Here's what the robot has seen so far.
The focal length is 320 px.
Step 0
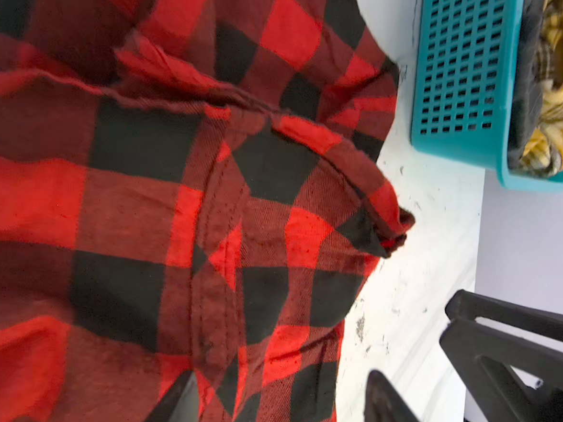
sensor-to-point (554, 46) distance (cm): 37
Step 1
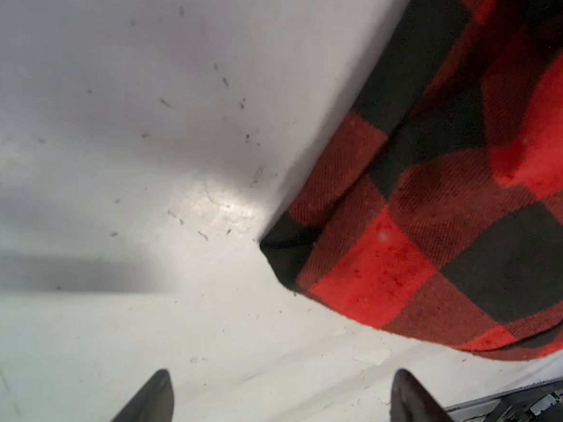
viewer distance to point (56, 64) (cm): 7
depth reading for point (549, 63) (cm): 7
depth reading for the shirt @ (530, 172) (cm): 8
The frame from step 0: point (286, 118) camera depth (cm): 16
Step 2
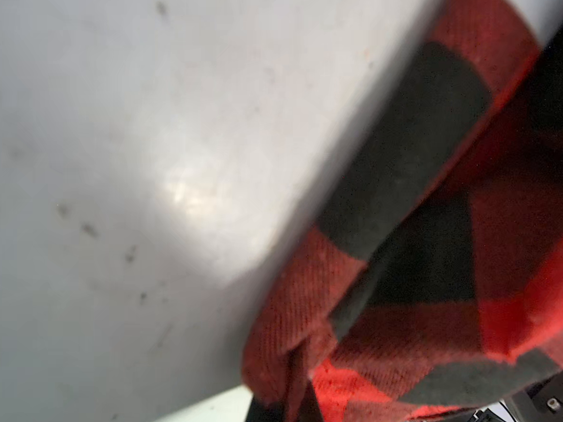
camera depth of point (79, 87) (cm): 3
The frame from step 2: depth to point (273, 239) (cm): 7
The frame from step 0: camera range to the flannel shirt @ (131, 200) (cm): 15
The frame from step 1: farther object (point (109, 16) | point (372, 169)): point (372, 169)
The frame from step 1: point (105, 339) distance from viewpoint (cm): 12
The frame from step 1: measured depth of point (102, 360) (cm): 12
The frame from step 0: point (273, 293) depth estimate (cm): 20
